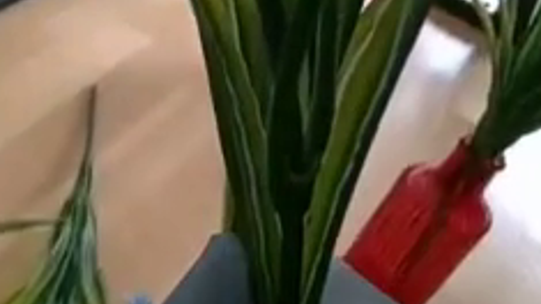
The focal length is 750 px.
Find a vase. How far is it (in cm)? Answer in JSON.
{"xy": [427, 226], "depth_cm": 44.0}
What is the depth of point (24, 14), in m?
0.579
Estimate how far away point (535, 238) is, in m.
0.584
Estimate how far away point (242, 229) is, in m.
0.094
